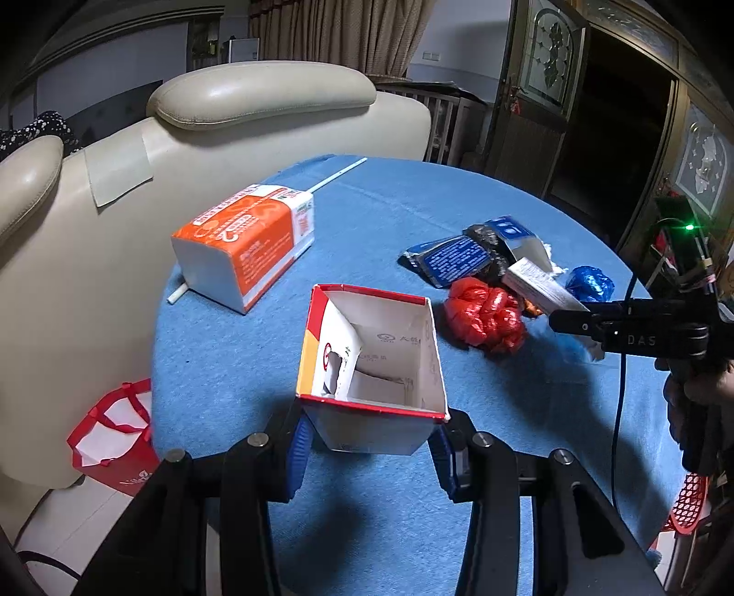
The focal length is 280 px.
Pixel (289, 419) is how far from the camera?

8.9 cm

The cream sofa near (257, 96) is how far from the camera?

34.1 cm

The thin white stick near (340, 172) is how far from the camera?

52.0 cm

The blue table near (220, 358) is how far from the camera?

20.8 cm

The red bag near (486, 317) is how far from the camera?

22.1 cm

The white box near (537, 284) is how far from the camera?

21.2 cm

